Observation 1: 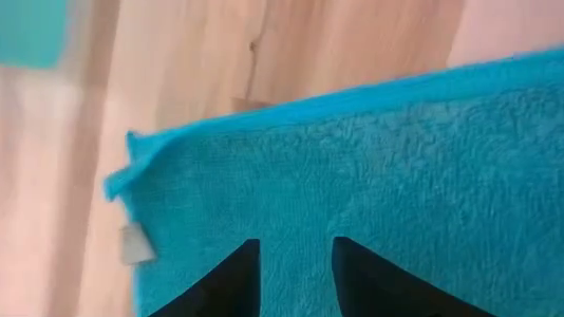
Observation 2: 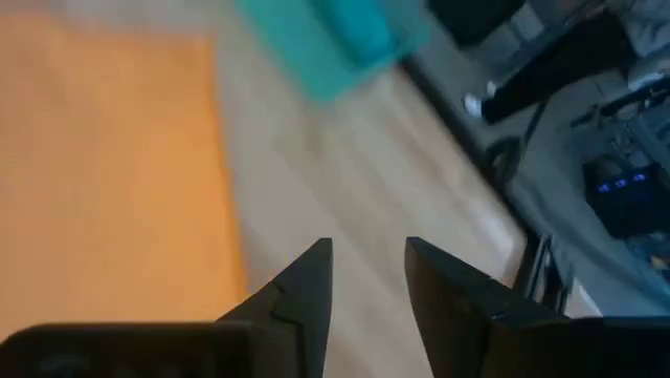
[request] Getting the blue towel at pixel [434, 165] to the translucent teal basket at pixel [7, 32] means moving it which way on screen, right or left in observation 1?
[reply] left
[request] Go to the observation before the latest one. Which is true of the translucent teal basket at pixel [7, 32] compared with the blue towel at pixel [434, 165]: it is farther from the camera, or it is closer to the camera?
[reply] farther
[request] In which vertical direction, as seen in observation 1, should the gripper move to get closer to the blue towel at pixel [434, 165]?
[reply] up
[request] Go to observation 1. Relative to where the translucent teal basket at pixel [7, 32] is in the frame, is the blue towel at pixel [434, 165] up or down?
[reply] down
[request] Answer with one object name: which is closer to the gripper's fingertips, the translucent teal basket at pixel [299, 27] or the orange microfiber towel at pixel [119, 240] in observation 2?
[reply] orange microfiber towel
